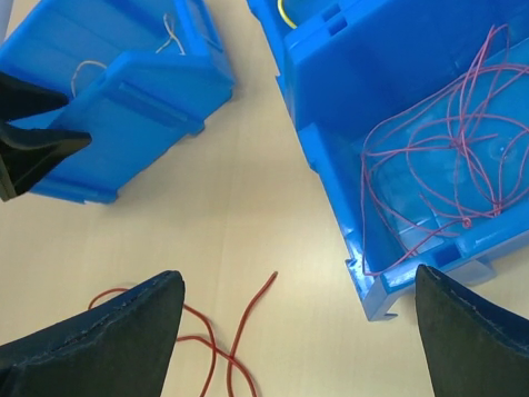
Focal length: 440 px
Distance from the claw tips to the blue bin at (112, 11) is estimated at forty-two centimetres.
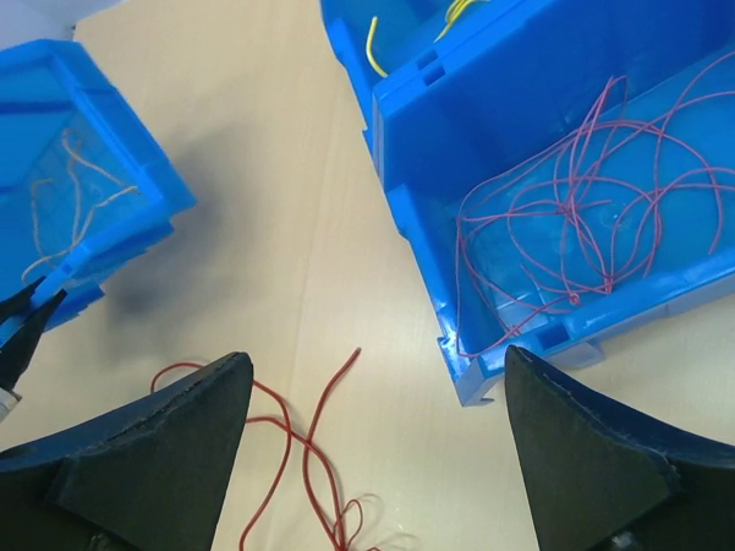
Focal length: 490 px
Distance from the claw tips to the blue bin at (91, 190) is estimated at forty-one centimetres.
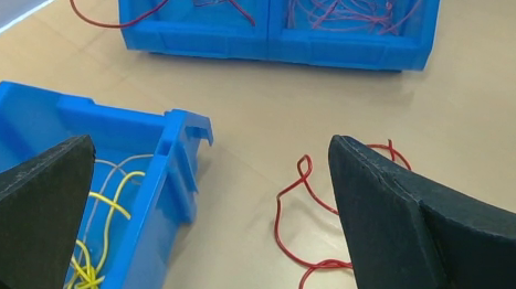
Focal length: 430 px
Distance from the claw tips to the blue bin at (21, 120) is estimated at twenty-five centimetres.
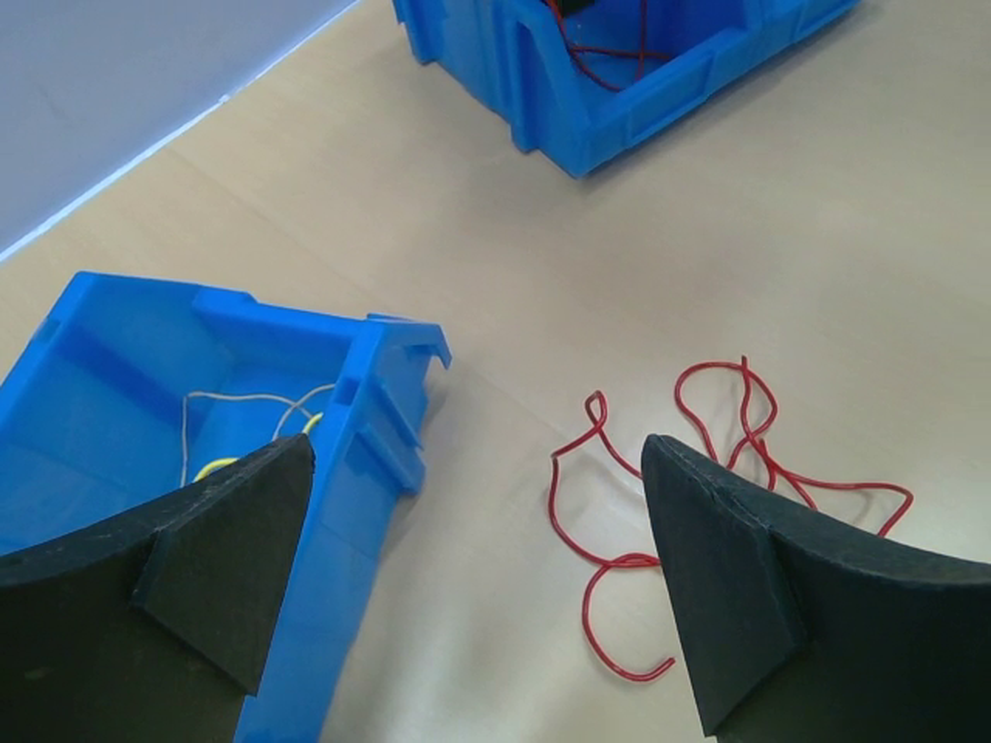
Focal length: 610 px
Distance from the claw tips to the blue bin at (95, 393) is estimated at twenty-two centimetres.
